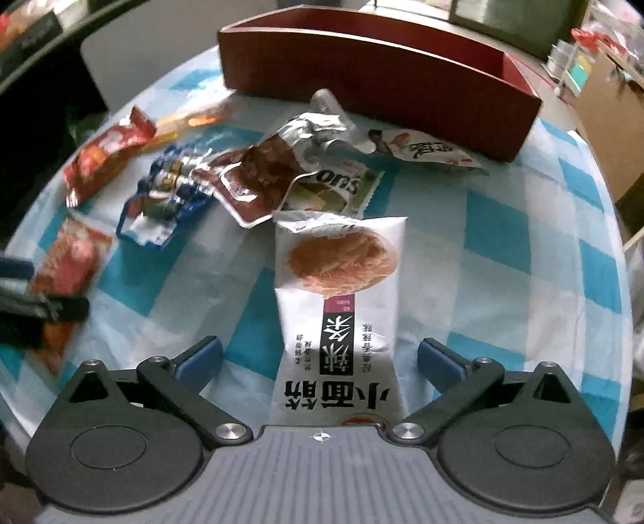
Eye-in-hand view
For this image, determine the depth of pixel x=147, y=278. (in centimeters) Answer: 17 cm.
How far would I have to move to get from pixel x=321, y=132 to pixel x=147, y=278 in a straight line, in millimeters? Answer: 145 mm.
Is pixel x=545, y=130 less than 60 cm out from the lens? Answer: Yes.
